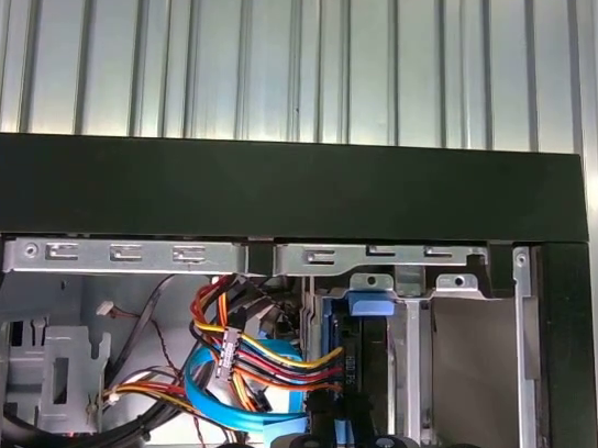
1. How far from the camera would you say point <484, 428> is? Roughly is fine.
9 in
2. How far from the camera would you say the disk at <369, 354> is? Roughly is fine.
7 in
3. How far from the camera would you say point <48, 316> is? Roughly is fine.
10 in
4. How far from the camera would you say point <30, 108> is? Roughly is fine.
13 in
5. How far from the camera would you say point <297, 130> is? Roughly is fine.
14 in
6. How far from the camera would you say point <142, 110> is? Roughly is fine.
13 in
